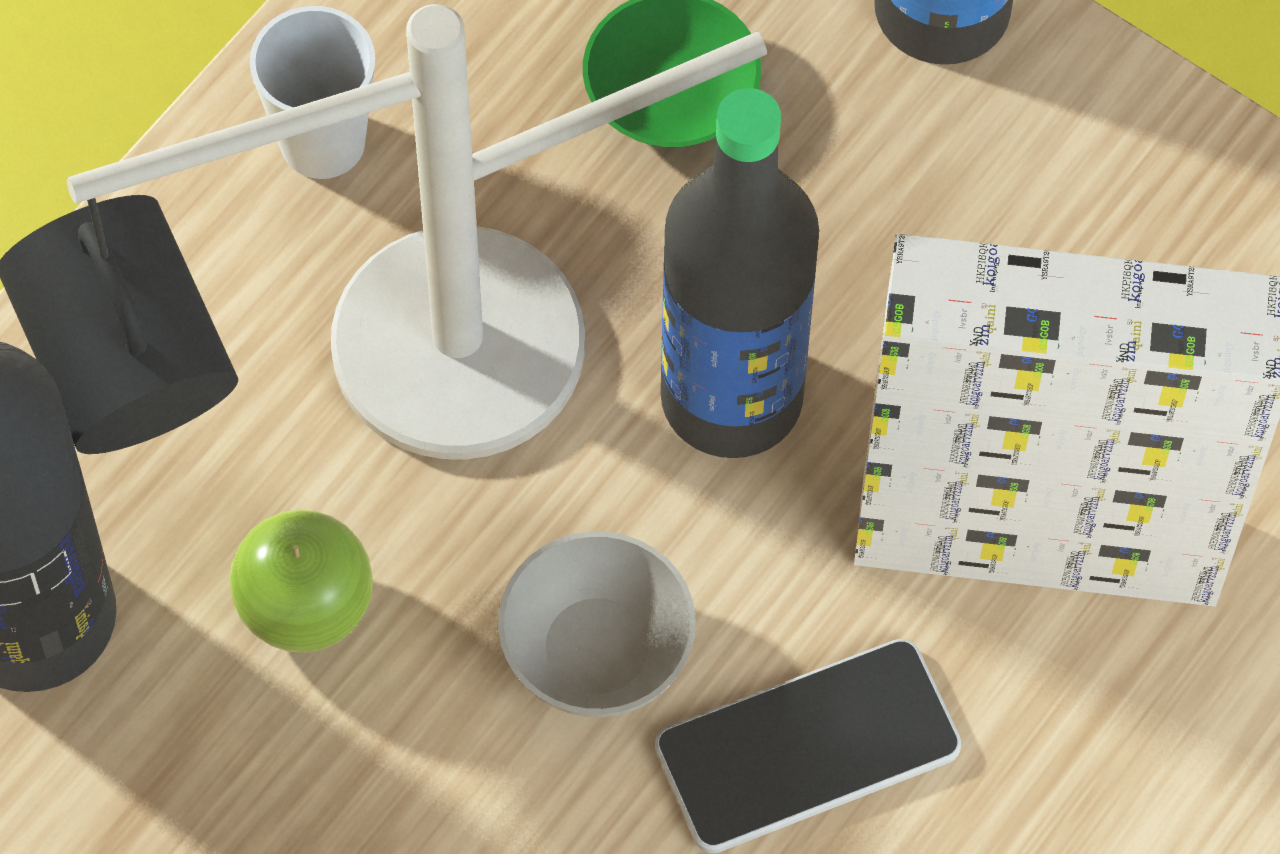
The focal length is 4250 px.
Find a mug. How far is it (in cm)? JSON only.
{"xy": [117, 324], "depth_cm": 204.1}
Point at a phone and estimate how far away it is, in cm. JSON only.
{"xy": [807, 745], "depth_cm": 216.2}
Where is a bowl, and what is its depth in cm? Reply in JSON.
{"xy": [657, 48], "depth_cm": 233.9}
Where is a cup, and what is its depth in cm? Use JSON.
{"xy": [310, 72], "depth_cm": 229.5}
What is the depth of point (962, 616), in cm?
220.2
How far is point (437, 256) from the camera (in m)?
2.144
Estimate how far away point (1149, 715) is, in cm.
217.9
